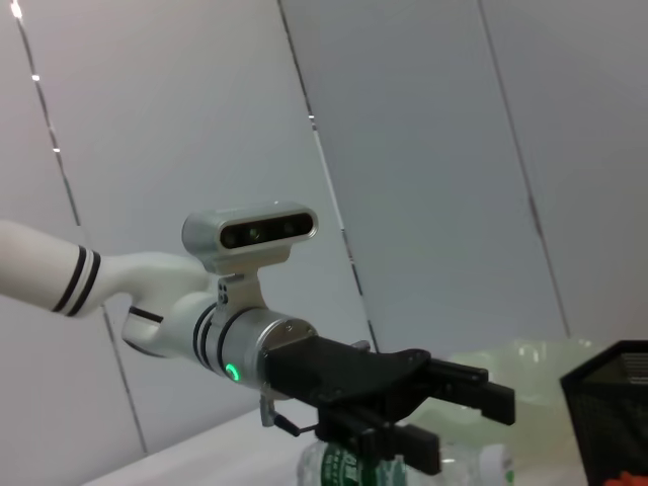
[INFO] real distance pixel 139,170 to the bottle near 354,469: 59.9 cm
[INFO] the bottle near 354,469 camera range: 49.3 cm
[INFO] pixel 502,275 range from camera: 77.4 cm
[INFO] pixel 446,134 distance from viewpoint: 79.4 cm
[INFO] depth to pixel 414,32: 79.7 cm
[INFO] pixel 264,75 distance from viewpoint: 101.2 cm
